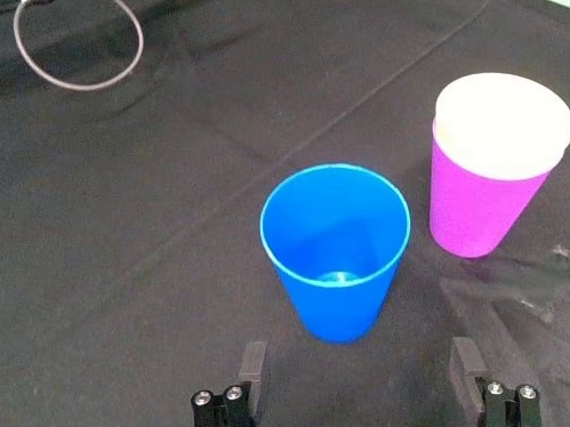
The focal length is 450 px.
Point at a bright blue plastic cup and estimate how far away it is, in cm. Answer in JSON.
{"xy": [335, 222], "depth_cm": 23.8}
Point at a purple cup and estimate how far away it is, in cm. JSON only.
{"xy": [503, 128], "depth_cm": 21.5}
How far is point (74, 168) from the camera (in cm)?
32.9
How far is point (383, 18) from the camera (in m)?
0.445
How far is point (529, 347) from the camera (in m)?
0.238
